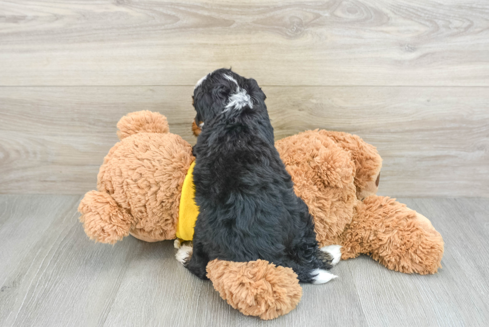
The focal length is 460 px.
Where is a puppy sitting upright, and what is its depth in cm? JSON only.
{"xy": [247, 186], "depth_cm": 61.7}
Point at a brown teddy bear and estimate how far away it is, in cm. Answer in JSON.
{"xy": [318, 180], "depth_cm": 69.7}
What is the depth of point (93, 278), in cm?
71.0
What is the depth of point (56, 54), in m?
0.806
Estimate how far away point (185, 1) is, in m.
0.763
